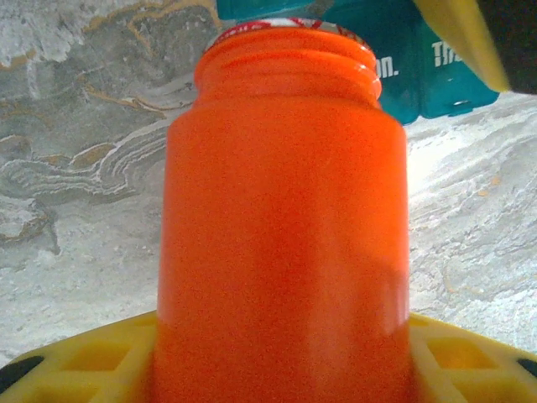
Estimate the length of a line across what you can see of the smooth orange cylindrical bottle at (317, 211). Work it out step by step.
True size ≈ 4.9 cm
Edge pixels: (164, 211), (406, 211)
Apparent size = 406 − 164 = 242 px
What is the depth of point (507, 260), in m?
0.16
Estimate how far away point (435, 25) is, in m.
0.09
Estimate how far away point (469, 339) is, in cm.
6.6
